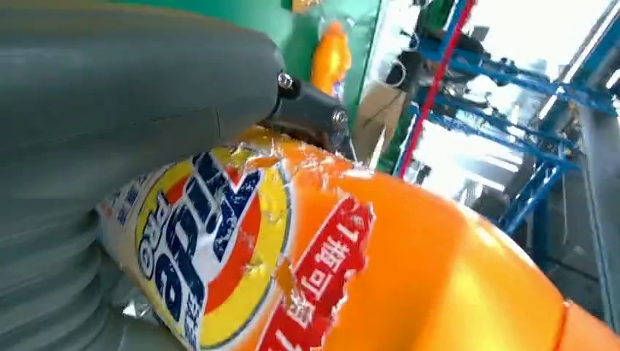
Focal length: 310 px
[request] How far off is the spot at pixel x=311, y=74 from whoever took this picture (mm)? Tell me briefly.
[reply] The z-distance from the camera to the spot at pixel x=311, y=74 is 585 mm.
